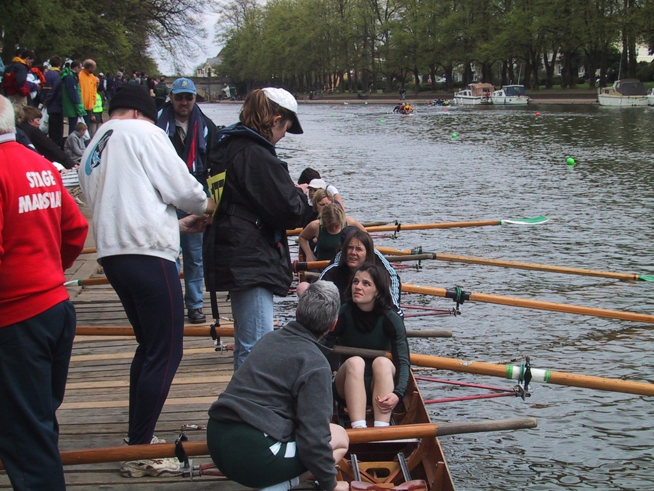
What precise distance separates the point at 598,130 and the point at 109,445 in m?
33.5

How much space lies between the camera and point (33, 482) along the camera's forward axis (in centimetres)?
313

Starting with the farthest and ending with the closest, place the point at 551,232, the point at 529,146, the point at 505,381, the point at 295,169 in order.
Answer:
the point at 529,146, the point at 295,169, the point at 551,232, the point at 505,381

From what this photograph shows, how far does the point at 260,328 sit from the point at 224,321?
2.71m

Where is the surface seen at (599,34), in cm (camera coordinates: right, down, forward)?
(2155, -1663, 5978)

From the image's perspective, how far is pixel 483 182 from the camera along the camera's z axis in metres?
21.6

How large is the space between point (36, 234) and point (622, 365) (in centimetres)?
669

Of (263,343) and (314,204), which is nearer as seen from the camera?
(263,343)

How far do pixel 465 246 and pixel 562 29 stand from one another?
55919 millimetres

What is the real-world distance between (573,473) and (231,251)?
349 cm

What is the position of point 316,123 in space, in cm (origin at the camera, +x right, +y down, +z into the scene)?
(-73, -834, 5159)

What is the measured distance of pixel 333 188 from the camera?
8656 millimetres

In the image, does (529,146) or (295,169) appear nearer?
(295,169)

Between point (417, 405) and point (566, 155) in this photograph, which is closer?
point (417, 405)

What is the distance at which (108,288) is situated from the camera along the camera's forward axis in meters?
8.46

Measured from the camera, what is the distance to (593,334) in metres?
9.08

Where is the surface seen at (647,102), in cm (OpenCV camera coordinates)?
(2219, -991, 5244)

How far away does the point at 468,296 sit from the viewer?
743 cm

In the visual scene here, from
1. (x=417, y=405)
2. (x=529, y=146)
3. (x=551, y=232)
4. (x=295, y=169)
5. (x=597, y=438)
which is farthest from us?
(x=529, y=146)

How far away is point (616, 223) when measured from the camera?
1516 centimetres

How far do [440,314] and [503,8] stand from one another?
247ft

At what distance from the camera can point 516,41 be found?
225 feet

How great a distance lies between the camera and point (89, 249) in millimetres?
8891
